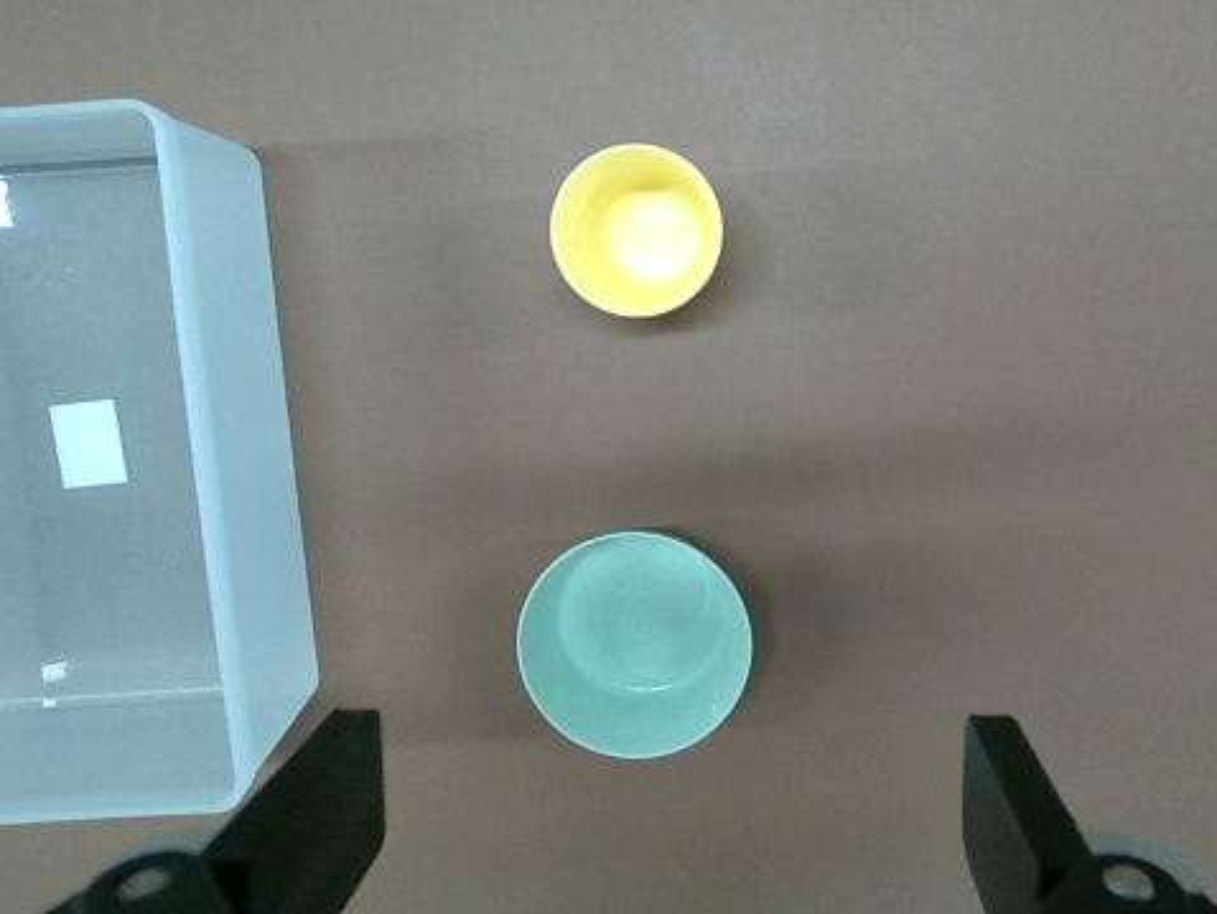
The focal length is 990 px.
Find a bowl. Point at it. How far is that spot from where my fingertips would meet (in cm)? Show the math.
Where the fingertips would meet: at (679, 730), depth ≈ 16.4 cm
Bowl: at (635, 625), depth ≈ 54.0 cm
Forward = object depth − fingertip depth = 54.0 − 16.4 = 37.6 cm
Right of the fingertips ≈ -4.8 cm
Down from the fingertips ≈ 8.4 cm
Straight-line distance = √(forward² + right² + down²) = √(37.6² + (-4.8)² + 8.4²) = 38.8 cm
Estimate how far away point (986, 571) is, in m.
0.541
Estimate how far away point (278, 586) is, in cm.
50.3
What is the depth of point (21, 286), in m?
0.520
